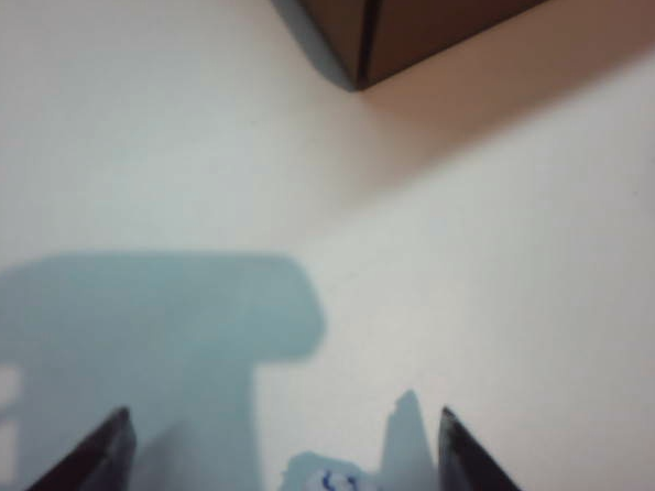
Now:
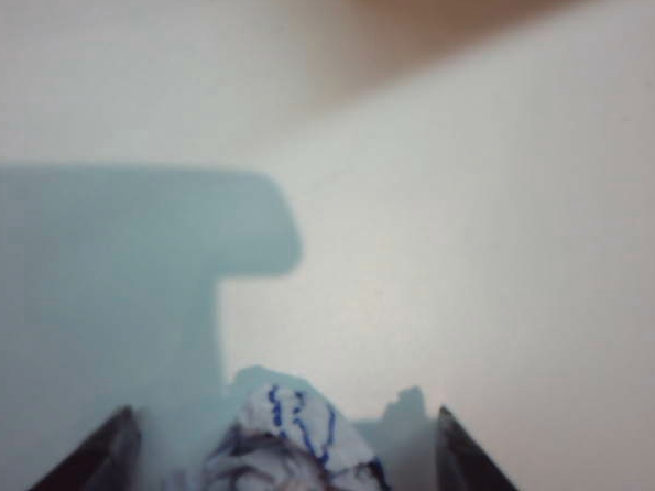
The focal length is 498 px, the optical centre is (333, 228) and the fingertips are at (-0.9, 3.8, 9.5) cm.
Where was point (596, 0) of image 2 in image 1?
[593, 90]
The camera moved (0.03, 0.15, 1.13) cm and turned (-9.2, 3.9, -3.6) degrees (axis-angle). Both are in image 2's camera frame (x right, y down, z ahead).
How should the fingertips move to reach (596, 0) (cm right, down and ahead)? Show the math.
Match in image 1: (593, 90)
Lens distortion: small
Without the rotation = (593, 90) rotated by (9.2, -3.9, 3.6) degrees = (575, 22)
Disparity in y = 22 - 0 = 22 px
Pixels from centre = 22 - 228 = -206 px
Depth = (focal length * move down - pixels from centre * move ahead) / disparity = (498 * 0.15 - (-206) * 1.13) / 22 = (74.7 - (-232.78)) / 22 = 307.48 / 22 = 14.0 cm
Right of the camera = (x - centre x) * depth / focal length = (596 - 333) * 14.0 / 498 = 7.4 cm
Down from the camera = (y - centre y) * depth / focal length = (0 - 228) * 14.0 / 498 = -6.4 cm
From the fingertips = (right, down, depth) - fingertips = (7.4, -6.4, 14.0) - (-0.9, 3.8, 9.5) = (8.3, -10.2, 4.5) cm
Between the fingers? no
